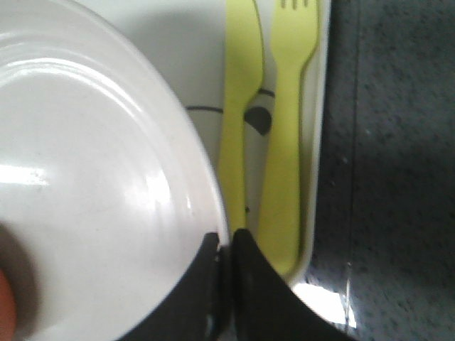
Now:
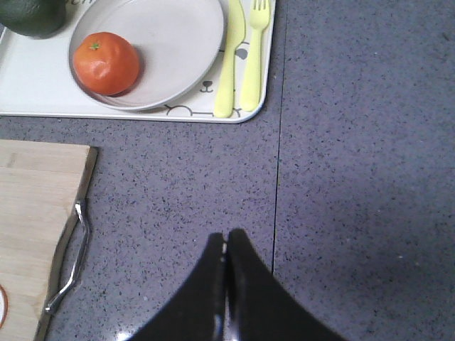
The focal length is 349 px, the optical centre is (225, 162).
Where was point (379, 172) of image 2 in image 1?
out of view
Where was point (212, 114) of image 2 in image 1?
hidden
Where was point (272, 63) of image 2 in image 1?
[326, 145]
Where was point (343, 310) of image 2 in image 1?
out of view
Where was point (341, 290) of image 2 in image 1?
out of view
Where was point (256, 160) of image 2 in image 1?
out of view
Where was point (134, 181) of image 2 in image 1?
out of view
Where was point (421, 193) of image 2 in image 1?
out of view
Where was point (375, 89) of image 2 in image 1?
out of view
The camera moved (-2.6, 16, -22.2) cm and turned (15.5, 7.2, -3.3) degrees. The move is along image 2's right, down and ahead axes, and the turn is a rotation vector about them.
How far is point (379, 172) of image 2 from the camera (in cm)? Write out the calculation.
Same point in image 1: out of view, so can't triangulate
Depth by eye ≈ 34.4 cm
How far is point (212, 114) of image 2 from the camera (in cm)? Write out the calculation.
Same point in image 1: hidden, so can't triangulate
Depth by eye ≈ 39.7 cm
